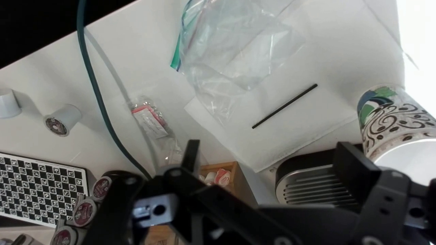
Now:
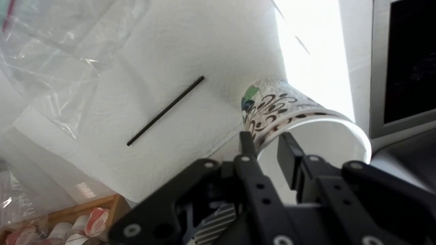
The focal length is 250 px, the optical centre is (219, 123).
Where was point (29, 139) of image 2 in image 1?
[190, 119]
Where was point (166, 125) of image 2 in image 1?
[281, 117]
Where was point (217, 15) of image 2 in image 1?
[335, 38]
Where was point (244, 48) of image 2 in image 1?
[355, 62]
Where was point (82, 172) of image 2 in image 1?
[218, 143]
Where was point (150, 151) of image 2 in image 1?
[267, 135]
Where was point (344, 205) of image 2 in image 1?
on the gripper
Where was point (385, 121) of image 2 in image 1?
out of view
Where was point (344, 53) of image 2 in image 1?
out of view
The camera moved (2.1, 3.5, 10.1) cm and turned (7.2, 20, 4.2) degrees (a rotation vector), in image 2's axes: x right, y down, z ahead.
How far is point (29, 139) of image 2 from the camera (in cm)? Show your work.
In image 1: (190, 119)
Lens distortion: small
With the camera's turn undone = (190, 119) rotated by (-7.2, -20, -4.2) degrees = (94, 158)
Disparity in x = 94 - 29 = 65 px
Pixels from centre = 94 - 219 = -125 px
Depth = (focal length · move right - pixels from centre · move ahead) / disparity = (250 · 2.1 - (-125) · 10.1) / 65 = (525 - (-1262.5)) / 65 = 1787.5 / 65 = 27.5 cm
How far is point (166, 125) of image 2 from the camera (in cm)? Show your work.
In image 1: (281, 117)
Lens distortion: small
With the camera's turn undone = (281, 117) rotated by (-7.2, -20, -4.2) degrees = (193, 147)
Disparity in x = 193 - 166 = 27 px
Pixels from centre = 193 - 219 = -26 px
Depth = (focal length · move right - pixels from centre · move ahead) / disparity = (250 · 2.1 - (-26) · 10.1) / 27 = (525 - (-262.6)) / 27 = 787.6 / 27 = 29.2 cm
